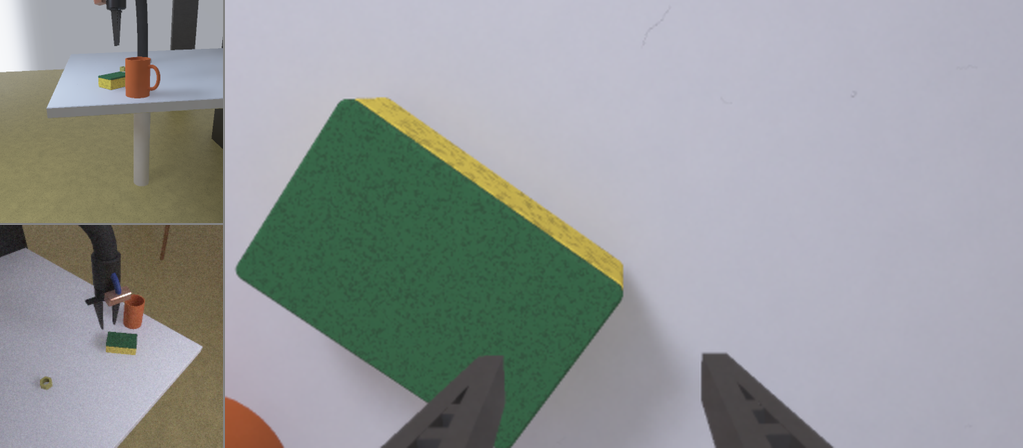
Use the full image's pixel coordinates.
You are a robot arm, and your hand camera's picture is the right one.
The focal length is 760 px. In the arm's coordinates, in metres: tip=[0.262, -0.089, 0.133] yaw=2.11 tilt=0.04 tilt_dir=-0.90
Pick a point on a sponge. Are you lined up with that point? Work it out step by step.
Sponge: at (431, 262)
Where the gripper would land: (614, 240)
Offset right in the image: about -0.053 m
Offset up in the image: about 0.001 m
Image right, in the arm's axes = (cos(yaw), sin(yaw)) = (cos(2.11), sin(2.11)) = (-0.513, 0.858)
Image up, in the arm's axes = (-sin(yaw), cos(yaw)) = (-0.858, -0.513)
Move = offset right * image right + offset up * image up = -0.053 * (-0.513, 0.858) + 0.001 * (-0.858, -0.513) = (0.026, -0.046) m
Goal = tip + move = (0.262, -0.089) + (0.026, -0.046) = (0.288, -0.135) m
Distance to move = sqrt(0.026^2 + (-0.046)^2) = 0.053 m
Lined up (within 0.02 m)? 0.053 >= 0.02, so no
